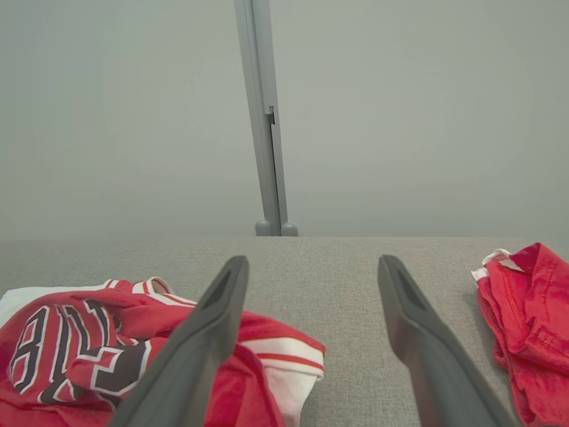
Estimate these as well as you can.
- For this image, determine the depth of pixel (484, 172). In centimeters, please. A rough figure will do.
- 63cm
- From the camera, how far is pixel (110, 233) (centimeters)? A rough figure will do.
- 90cm
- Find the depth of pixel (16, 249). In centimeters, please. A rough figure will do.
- 52cm
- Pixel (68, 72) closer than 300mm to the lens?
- no
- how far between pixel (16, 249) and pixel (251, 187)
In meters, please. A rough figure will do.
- 0.44m
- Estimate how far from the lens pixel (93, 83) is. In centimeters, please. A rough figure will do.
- 73cm
